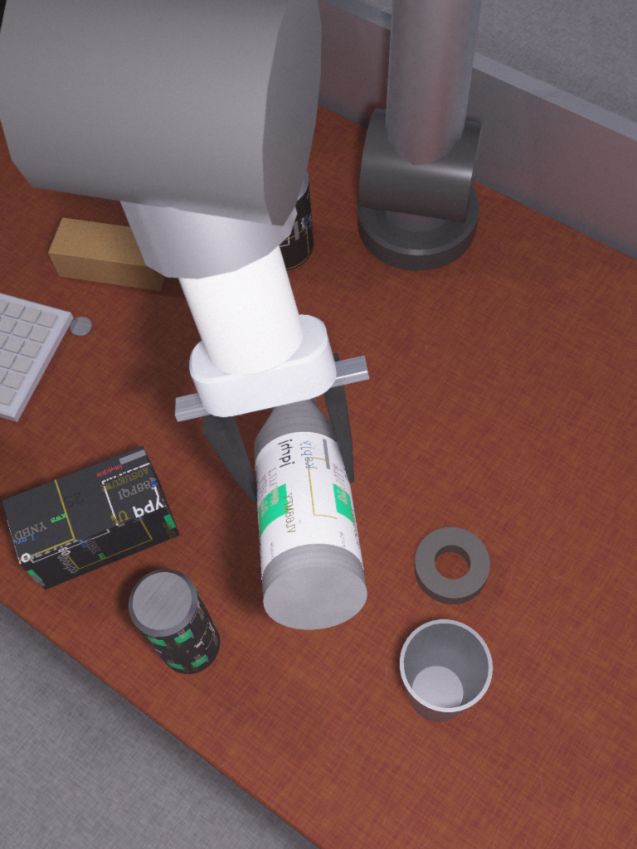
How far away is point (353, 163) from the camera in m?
1.090

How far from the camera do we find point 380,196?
37.17 inches

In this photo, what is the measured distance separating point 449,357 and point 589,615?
287 mm

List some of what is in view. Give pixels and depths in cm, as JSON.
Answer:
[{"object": "box", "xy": [89, 518], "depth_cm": 82.5}]

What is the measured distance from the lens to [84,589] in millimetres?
873

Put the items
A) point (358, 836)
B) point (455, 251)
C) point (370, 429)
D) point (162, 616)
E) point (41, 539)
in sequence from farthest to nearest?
point (455, 251), point (370, 429), point (41, 539), point (358, 836), point (162, 616)

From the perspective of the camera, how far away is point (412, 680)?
0.809 meters

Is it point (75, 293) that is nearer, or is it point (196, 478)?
point (196, 478)

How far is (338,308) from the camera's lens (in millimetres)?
1001

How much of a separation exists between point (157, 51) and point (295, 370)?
17.9cm

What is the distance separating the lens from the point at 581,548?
0.869 metres

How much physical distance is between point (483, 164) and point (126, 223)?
1.311 ft

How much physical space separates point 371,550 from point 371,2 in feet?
6.693

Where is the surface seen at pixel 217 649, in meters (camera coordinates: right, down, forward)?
(-0.087, 0.196, 0.831)

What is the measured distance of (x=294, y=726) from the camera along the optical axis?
809mm

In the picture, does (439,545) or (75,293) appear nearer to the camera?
(439,545)

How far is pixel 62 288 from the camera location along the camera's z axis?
1.028m

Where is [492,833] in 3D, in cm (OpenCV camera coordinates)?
(13.9, 32.7, 76.4)
